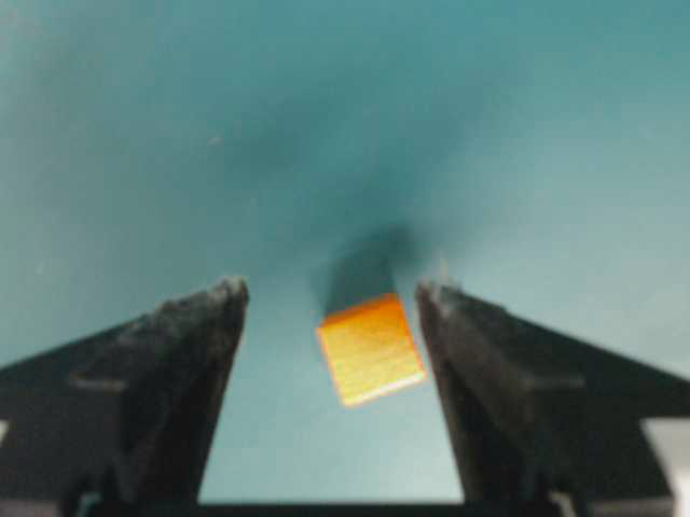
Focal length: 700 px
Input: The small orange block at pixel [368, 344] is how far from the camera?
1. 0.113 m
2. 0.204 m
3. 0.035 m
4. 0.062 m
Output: 2.
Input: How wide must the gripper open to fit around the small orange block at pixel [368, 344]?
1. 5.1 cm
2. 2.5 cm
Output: 2.
